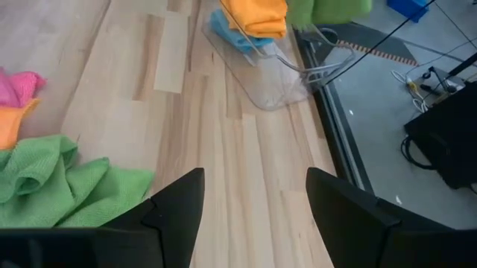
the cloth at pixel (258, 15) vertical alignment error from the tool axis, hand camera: 101 mm up.
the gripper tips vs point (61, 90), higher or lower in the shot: Lower.
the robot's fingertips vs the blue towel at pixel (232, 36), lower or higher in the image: Lower.
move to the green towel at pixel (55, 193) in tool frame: 169 mm left; 65 mm down; 81 mm forward.
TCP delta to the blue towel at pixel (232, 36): 19 mm left; 70 mm up; 378 mm forward.
